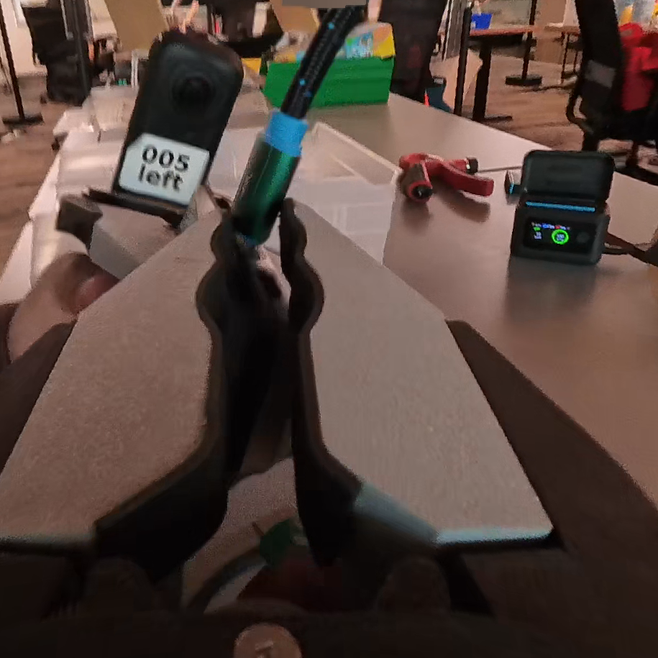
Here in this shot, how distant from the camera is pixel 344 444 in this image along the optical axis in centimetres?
7.7

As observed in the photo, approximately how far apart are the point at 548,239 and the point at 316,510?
20.23 inches

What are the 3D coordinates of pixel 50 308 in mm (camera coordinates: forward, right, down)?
(246, -126, -10)

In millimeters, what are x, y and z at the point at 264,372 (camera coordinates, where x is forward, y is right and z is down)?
(124, -15, 8)

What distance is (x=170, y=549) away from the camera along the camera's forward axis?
73 millimetres

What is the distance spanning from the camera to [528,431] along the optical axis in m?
0.082

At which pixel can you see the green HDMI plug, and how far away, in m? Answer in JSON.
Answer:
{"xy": [264, 179], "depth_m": 0.133}

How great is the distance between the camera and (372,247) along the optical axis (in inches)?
19.29

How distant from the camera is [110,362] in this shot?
0.085 meters

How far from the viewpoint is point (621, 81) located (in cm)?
239.5

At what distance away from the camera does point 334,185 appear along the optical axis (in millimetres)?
442

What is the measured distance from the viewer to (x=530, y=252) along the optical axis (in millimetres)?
556
